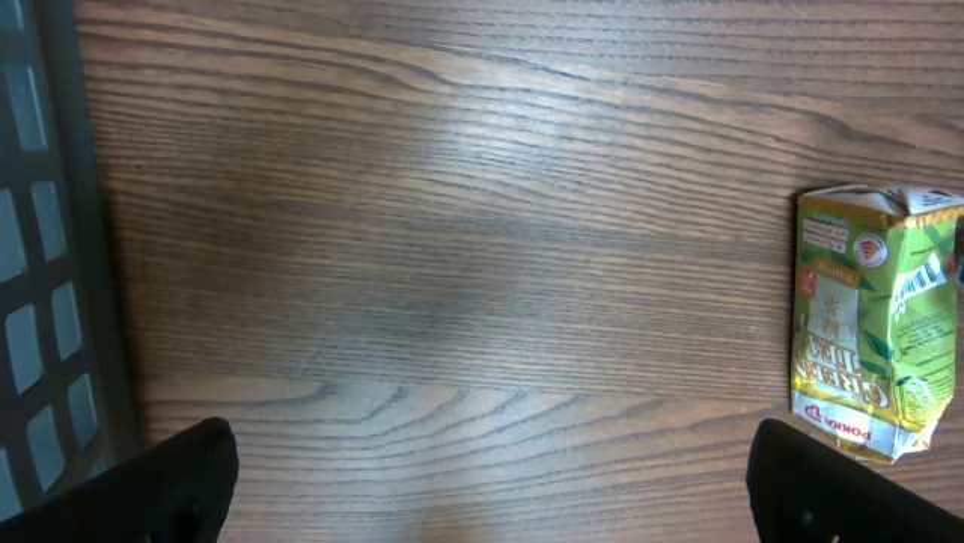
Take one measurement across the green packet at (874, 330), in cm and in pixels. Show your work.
Real size ≈ 13.9 cm
Edges: (868, 457), (881, 188)
Size in pixels = sqrt((881 - 868)^2 + (457 - 188)^2) = 269 px
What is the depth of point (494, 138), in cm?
22.5
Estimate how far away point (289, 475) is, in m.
0.27
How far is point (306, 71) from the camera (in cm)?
20.9
